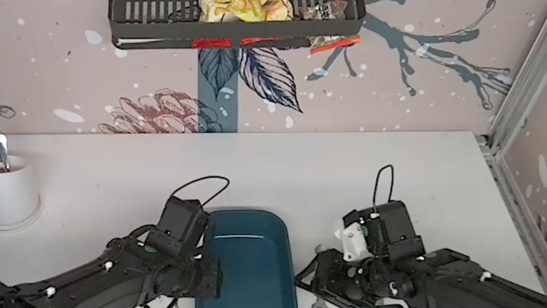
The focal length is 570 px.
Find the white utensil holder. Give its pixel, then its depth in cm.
(10, 199), 103.3 cm
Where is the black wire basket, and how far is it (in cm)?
(149, 5), 96.0 cm
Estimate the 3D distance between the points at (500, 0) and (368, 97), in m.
0.30
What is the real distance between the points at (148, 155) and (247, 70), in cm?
28.4
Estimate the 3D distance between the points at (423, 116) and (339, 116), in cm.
17.9
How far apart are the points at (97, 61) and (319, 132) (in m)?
0.50
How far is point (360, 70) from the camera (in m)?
1.18
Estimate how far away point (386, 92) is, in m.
1.22
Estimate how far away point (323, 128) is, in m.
1.26
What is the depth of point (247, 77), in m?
1.19
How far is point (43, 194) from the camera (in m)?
1.15
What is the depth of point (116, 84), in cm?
118.2
